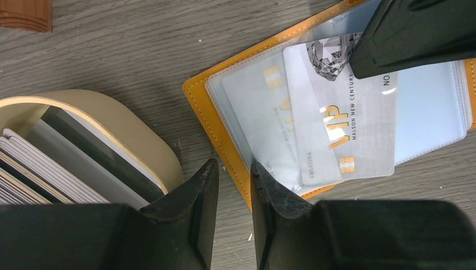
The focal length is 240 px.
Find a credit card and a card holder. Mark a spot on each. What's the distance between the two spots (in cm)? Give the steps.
Credit card: at (344, 105), depth ≈ 13.6 cm
Card holder: at (344, 19), depth ≈ 12.5 cm
Difference in the image plane ≈ 4.3 cm
Depth difference = 13.6 - 12.5 = 1.1 cm
Straight-line distance = √(difference in the image plane² + depth difference²) = √(4.3² + 1.1²) = 4.4 cm
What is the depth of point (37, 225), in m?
0.032
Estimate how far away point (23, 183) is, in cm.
12.2
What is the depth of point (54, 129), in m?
0.132
